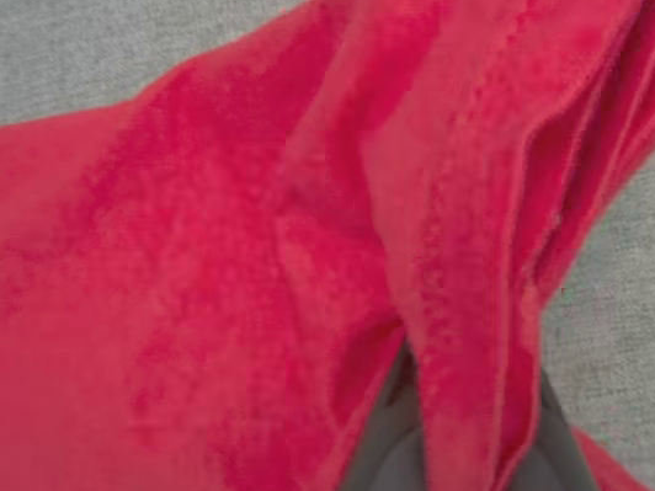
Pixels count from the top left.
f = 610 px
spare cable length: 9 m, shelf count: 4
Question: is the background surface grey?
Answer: Yes, the background surface is grey.

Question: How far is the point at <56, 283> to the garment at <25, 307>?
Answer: approx. 0.009 m

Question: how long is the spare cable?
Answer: The spare cable is 9 m long.

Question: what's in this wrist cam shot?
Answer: A bunched-up piece of pinkish-red fabric with stitched edges is at the gripper's dark fingers, over a grey textured surface.

